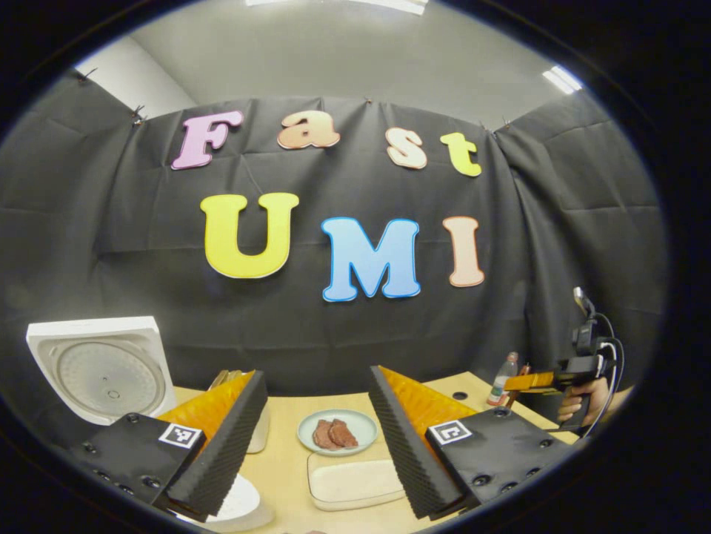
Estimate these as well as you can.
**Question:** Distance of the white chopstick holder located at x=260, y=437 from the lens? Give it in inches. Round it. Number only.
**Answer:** 16

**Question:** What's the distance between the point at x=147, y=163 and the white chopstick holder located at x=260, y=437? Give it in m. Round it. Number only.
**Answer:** 1.26

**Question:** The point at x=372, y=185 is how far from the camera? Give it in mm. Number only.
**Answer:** 884

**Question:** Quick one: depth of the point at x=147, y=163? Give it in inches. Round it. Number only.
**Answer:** 25

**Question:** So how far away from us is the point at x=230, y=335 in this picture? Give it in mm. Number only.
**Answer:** 724

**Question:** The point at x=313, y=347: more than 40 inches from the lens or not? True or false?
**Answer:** False.

